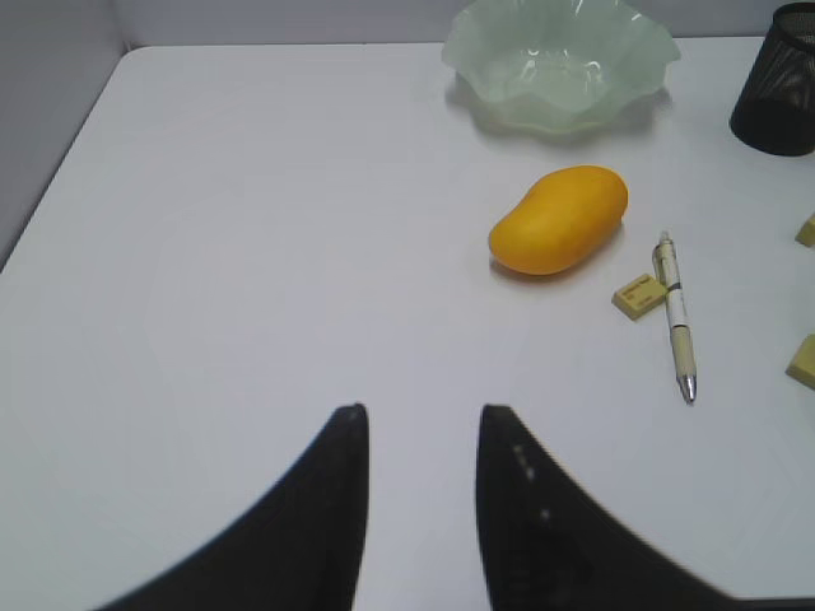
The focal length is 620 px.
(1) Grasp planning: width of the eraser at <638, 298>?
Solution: Approx. 0.9 inches
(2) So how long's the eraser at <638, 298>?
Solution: Approx. 1.3 inches
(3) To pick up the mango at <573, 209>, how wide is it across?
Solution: Approx. 2.5 inches
